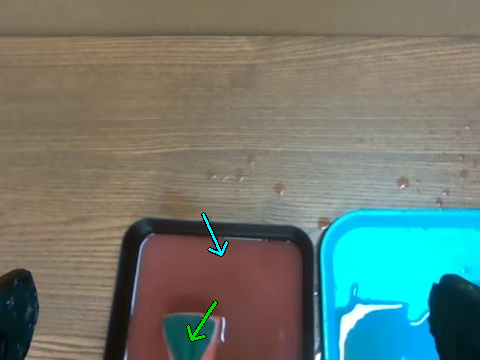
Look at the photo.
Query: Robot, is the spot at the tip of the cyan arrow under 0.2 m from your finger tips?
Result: No
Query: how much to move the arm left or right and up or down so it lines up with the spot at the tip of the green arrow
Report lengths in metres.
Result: 0.039 m left; 0.248 m down
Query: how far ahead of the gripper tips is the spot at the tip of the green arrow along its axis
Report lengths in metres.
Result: 0.185 m
